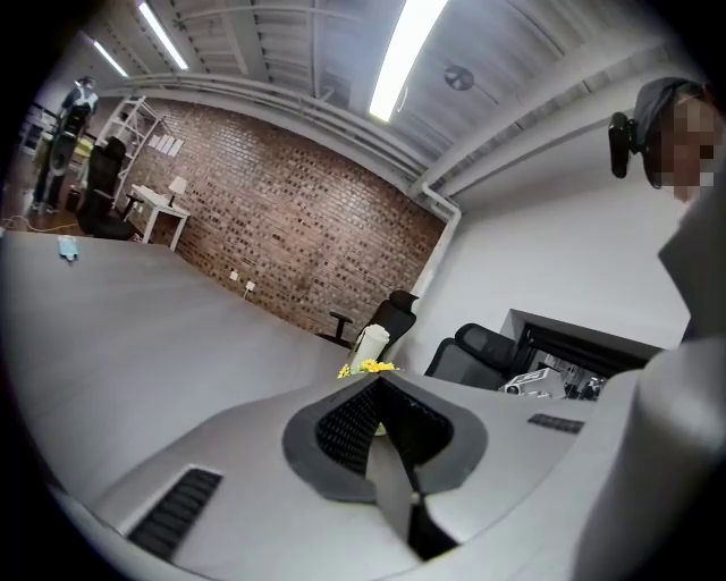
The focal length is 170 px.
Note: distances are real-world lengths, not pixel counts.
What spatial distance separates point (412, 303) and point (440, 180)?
55.61 inches

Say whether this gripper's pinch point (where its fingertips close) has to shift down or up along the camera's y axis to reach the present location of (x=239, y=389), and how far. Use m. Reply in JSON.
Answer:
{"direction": "down", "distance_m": 0.168}

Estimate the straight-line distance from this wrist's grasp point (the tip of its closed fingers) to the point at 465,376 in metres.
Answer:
0.917

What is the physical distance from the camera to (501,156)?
36.00 inches

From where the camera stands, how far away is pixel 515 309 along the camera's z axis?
915 mm

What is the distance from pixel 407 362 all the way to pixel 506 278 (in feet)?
3.949

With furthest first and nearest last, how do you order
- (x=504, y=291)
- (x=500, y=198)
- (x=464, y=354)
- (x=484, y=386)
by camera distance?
(x=500, y=198), (x=504, y=291), (x=464, y=354), (x=484, y=386)

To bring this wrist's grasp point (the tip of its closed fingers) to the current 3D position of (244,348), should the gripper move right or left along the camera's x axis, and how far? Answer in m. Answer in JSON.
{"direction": "left", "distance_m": 0.370}

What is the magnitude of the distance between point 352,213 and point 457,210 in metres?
1.205

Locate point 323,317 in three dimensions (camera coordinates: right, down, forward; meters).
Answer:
(-0.637, 0.417, 1.971)

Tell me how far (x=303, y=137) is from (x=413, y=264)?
2211 millimetres

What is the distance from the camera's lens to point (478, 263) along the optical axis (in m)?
1.455

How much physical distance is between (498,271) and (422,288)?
729 mm

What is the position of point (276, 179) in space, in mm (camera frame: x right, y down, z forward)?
(-1211, -1235, 1691)

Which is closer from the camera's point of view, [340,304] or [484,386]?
[484,386]

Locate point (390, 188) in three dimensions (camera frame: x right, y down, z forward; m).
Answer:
(0.174, -1.196, 2.013)

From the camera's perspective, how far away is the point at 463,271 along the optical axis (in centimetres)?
159.4

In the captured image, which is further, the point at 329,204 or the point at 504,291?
the point at 329,204

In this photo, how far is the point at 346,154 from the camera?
1823mm

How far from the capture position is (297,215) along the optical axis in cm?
179.9

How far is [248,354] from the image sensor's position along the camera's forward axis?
14.66 inches

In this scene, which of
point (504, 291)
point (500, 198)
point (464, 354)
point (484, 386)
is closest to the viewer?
point (484, 386)

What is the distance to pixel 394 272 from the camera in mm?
2116

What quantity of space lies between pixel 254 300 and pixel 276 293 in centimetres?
29.1

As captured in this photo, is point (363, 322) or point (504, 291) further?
point (363, 322)

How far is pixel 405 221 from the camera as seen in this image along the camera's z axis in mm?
2093

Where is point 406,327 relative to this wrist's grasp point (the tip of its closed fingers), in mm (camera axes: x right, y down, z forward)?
(222, 295, 1173)
